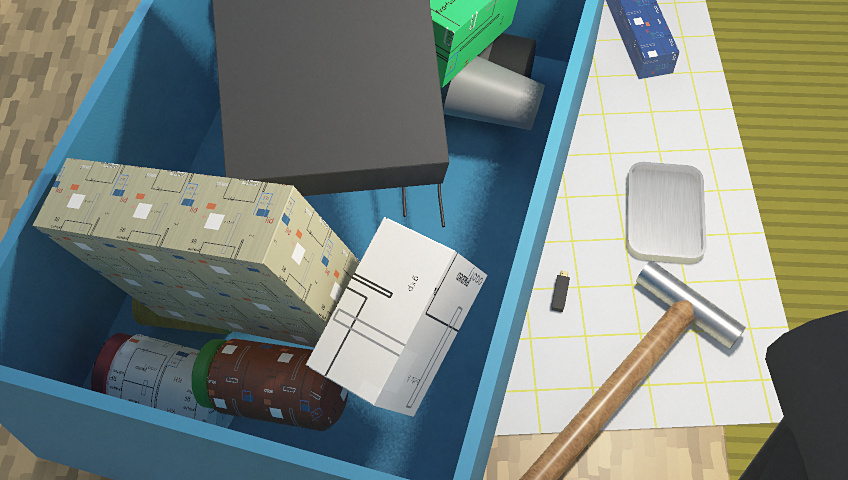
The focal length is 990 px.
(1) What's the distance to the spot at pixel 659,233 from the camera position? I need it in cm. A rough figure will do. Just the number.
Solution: 102
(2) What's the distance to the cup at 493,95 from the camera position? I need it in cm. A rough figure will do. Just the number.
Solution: 98
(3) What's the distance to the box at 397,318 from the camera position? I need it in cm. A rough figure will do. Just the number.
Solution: 73
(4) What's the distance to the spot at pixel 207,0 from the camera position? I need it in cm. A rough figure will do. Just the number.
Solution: 101
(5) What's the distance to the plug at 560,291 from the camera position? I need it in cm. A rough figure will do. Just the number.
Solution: 98
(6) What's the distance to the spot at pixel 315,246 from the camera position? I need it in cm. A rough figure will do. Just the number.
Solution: 73
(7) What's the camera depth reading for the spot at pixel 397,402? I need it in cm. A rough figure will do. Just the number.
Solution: 75
